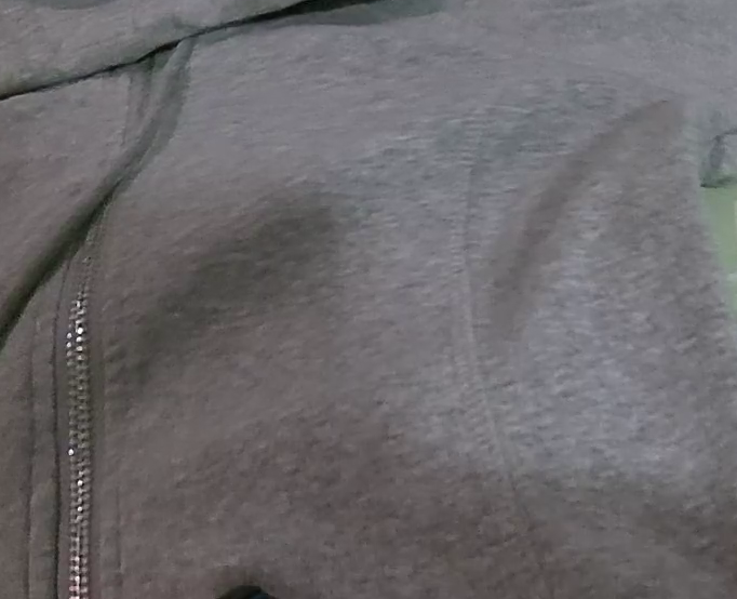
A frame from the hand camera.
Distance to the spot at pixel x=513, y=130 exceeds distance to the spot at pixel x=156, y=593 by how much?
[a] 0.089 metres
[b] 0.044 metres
a
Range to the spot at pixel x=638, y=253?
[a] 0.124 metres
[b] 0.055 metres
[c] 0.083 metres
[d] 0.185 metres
d
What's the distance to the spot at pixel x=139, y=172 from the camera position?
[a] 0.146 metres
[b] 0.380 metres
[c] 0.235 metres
c
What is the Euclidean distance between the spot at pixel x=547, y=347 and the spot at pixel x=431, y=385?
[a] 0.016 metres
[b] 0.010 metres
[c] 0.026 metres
c
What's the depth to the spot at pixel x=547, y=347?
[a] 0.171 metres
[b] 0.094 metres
a
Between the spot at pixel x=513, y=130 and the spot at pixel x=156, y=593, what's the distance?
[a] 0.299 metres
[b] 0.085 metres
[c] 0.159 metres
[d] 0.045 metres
c
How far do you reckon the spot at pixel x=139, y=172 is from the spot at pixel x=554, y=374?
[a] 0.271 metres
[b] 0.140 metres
b
